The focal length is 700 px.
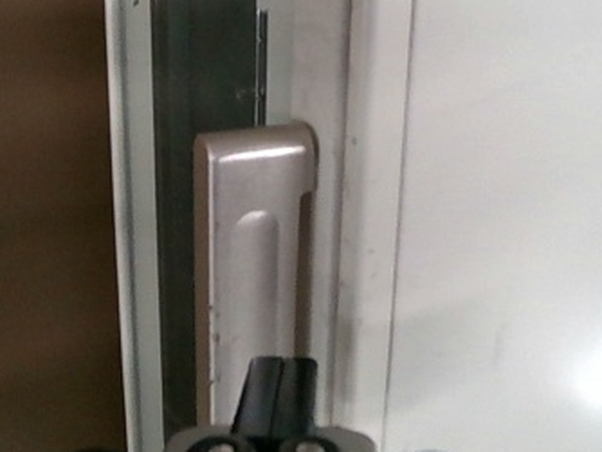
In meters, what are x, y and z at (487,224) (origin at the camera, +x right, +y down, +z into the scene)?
(0.050, -0.001, 0.184)

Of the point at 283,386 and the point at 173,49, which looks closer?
the point at 283,386

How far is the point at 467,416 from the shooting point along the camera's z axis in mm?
206

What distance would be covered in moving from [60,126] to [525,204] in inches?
8.72

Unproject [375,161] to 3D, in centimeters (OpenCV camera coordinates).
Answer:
(1.7, -1.5, 15.6)

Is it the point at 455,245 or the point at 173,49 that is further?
the point at 173,49

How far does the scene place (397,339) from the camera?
178 mm

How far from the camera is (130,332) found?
34.2cm

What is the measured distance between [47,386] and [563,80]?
29.3 centimetres

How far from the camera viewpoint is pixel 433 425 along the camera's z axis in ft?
0.651

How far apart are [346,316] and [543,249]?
69 millimetres

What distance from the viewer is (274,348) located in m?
0.179

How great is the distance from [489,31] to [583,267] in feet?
0.304

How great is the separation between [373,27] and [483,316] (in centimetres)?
9.1

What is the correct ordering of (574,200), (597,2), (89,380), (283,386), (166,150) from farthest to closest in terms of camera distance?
1. (89,380)
2. (166,150)
3. (574,200)
4. (597,2)
5. (283,386)

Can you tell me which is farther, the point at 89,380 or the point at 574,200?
the point at 89,380

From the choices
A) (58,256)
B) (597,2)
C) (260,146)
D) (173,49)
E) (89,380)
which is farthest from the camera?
(89,380)

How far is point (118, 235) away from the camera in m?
0.327

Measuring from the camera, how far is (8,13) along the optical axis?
29.4 cm

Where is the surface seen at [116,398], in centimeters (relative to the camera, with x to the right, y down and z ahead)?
(-9.8, 9.1, 38.9)

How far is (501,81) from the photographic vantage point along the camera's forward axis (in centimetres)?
17.0

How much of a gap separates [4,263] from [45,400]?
0.259 feet

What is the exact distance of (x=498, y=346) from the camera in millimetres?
204
